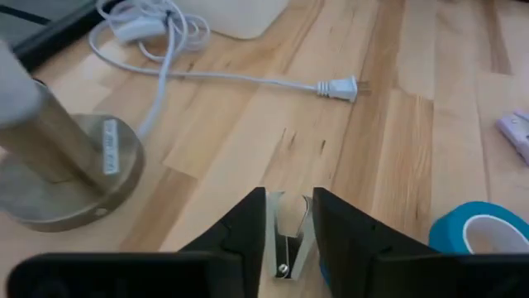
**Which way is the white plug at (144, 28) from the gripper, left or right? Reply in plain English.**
Going by the photo, left.

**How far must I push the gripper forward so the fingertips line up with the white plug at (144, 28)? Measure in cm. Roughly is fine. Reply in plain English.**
Approximately 22 cm.

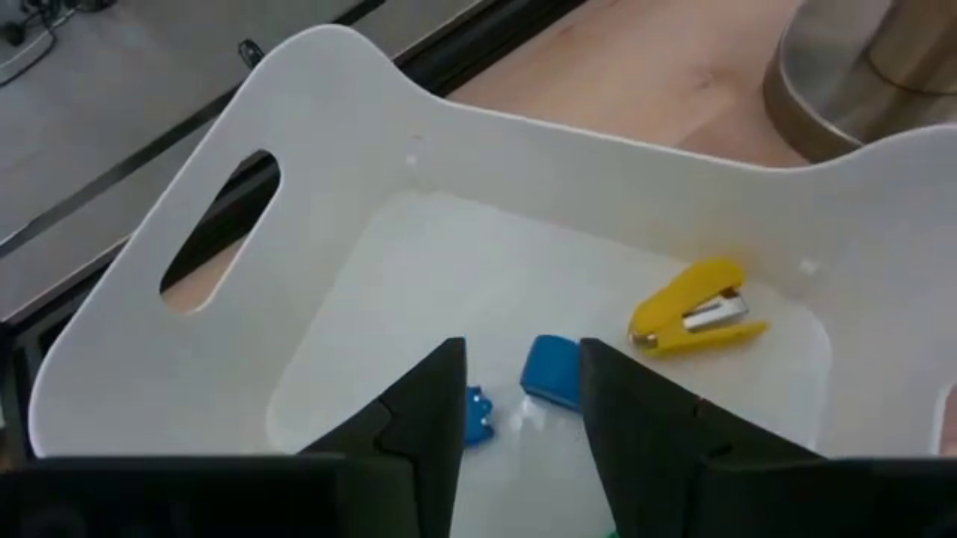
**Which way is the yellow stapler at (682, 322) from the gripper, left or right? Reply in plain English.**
Going by the photo, right.

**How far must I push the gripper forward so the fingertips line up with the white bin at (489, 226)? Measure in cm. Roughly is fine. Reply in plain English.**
Approximately 10 cm.

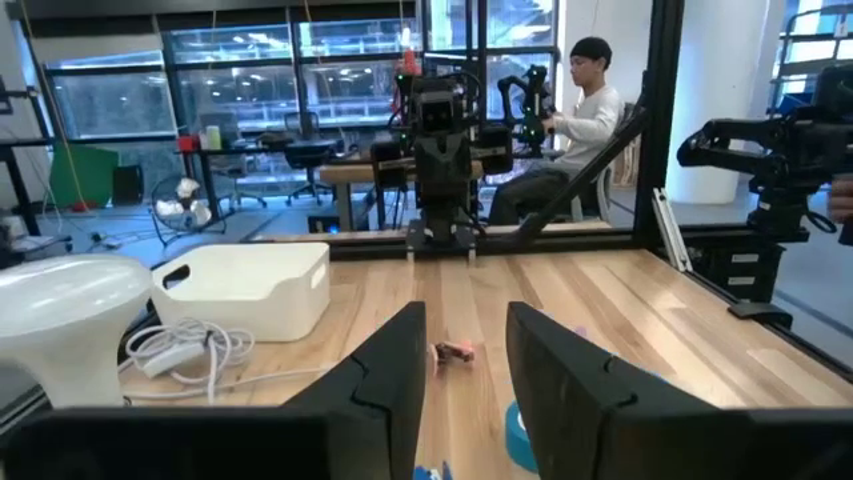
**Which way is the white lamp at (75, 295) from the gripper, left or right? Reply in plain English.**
Going by the photo, left.

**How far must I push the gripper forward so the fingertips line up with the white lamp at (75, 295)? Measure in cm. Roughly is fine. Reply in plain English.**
Approximately 11 cm.

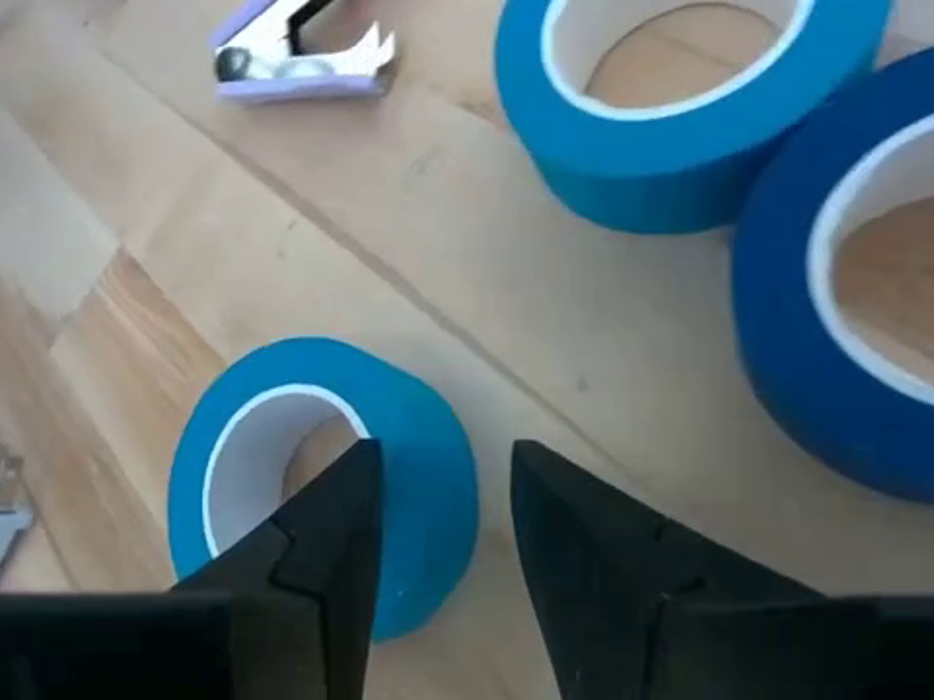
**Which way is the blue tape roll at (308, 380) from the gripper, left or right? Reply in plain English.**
Going by the photo, left.

